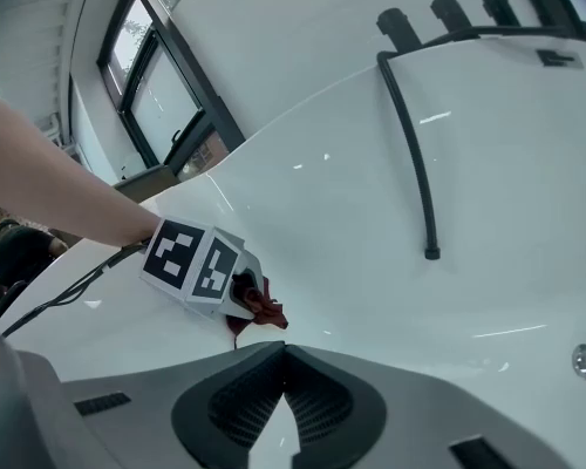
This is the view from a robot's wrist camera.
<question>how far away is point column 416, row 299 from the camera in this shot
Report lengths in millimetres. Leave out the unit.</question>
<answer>255</answer>
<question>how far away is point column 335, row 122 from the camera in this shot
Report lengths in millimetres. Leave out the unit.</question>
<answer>238</answer>
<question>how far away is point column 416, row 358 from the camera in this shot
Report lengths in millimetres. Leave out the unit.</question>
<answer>252</answer>
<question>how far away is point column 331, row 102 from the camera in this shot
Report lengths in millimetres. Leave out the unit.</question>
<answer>230</answer>
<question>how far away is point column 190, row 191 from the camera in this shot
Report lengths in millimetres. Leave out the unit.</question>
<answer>337</answer>
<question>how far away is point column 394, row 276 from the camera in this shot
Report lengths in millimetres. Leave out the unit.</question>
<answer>265</answer>
